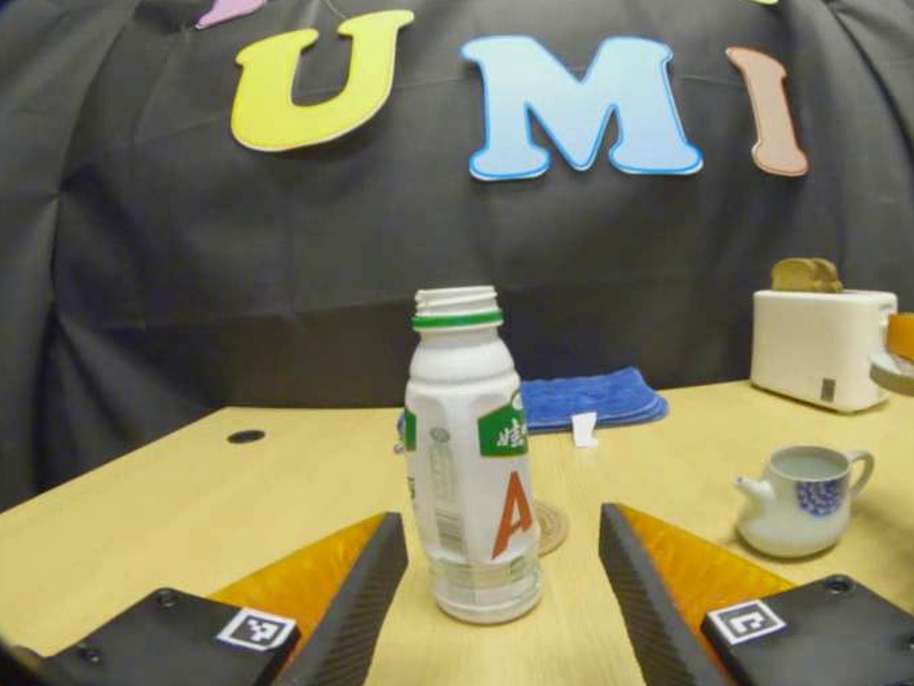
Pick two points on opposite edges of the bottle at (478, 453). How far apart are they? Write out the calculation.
Actual size ≈ 5.3 cm
Edges: (407, 462), (526, 448)
Size in pixels = √((526 - 407)² + (462 - 448)²) = 120 px
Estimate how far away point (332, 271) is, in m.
0.63
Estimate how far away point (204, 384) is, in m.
0.67
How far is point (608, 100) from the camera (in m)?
0.59
